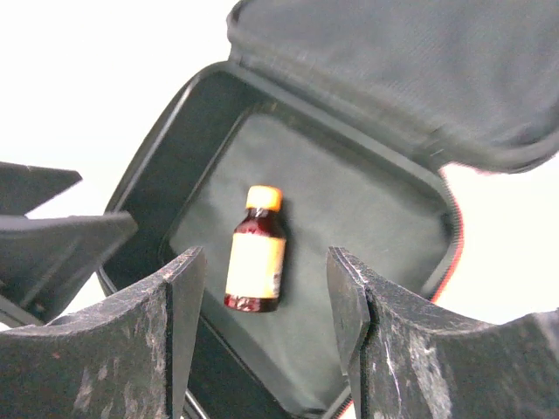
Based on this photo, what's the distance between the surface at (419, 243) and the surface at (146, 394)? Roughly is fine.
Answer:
9 inches
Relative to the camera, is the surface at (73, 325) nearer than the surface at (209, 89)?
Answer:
yes
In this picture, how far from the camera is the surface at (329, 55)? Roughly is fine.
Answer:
9 inches
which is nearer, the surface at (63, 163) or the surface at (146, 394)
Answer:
the surface at (146, 394)
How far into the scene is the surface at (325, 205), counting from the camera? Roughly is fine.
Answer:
12 inches
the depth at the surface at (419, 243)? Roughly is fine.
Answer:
10 inches
